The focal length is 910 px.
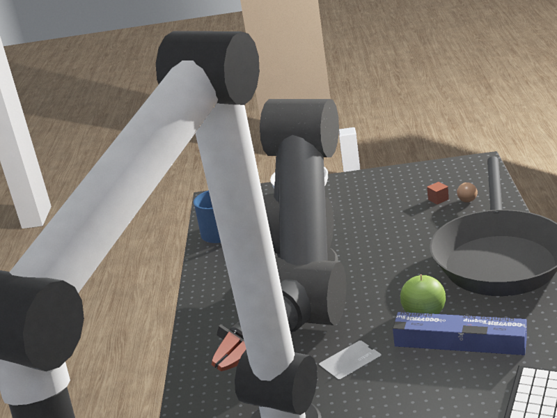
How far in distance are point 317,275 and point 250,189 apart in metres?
0.422

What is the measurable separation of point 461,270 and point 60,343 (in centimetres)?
94.6

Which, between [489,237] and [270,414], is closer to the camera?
[270,414]

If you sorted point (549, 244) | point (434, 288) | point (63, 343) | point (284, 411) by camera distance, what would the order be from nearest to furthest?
point (63, 343)
point (284, 411)
point (434, 288)
point (549, 244)

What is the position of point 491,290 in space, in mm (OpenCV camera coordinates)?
(354, 135, 1510)

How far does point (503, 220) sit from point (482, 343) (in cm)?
35.7

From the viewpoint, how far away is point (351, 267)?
5.478ft

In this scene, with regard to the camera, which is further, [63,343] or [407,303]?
[407,303]

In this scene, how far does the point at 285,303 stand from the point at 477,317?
0.986 ft

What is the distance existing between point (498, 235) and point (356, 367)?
0.440 metres

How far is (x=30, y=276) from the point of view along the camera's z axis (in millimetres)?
809

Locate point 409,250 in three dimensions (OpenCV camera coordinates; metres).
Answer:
(0.243, 0.077, 1.691)

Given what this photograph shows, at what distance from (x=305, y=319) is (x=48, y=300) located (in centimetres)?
71.2

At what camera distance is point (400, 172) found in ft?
6.478

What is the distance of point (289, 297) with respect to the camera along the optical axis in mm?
1434

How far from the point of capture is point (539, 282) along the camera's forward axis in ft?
4.950

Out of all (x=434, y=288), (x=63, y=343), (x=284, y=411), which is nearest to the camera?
(x=63, y=343)

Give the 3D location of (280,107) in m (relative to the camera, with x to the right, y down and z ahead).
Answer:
(0.004, -0.177, 1.588)

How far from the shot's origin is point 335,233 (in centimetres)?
178.7

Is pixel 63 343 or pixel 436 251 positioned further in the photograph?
pixel 436 251

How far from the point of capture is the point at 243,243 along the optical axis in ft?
3.596

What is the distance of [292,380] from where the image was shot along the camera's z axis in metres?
1.193

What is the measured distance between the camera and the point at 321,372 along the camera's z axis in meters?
1.417
